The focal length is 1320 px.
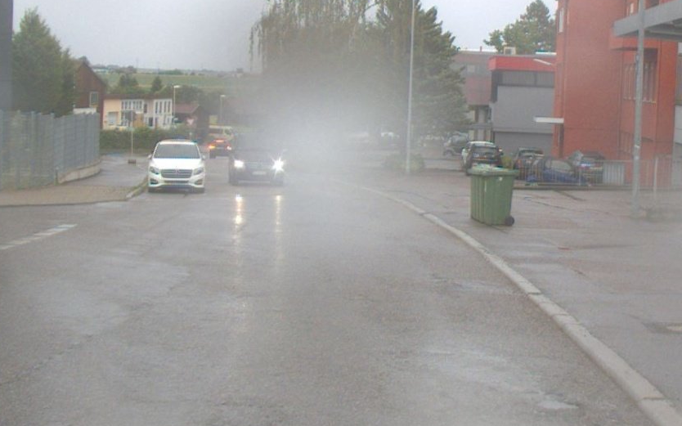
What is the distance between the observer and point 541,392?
863cm

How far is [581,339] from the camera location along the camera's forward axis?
10.6 metres

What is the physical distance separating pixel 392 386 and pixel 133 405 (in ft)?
5.54

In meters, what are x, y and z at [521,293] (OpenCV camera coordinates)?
(1.95, 0.84, 14.21)

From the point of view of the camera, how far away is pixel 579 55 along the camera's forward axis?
6927 centimetres

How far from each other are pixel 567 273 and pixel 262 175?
33358 millimetres

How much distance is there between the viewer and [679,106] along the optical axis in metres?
56.0

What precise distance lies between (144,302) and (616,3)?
58875 millimetres

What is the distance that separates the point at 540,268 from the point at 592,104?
54.4 meters

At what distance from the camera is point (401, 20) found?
2634 inches

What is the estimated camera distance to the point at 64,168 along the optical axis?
147 ft

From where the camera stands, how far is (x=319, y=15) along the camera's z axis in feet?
229

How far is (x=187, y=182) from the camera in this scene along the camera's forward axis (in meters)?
42.0

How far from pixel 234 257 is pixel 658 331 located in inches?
351

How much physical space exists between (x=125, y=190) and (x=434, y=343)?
31.4m

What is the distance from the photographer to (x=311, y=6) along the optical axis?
6374 centimetres

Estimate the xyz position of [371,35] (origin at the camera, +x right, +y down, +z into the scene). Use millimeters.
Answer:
(1574, -8528, 66570)

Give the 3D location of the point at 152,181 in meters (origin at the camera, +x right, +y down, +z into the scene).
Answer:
(-5.91, -0.94, 42.45)
